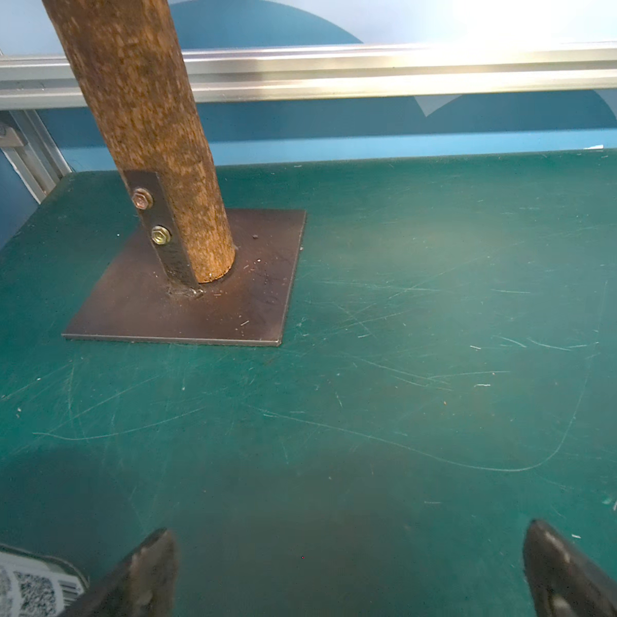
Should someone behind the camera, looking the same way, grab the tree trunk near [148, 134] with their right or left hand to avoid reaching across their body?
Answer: left
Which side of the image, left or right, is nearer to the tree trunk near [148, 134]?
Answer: left
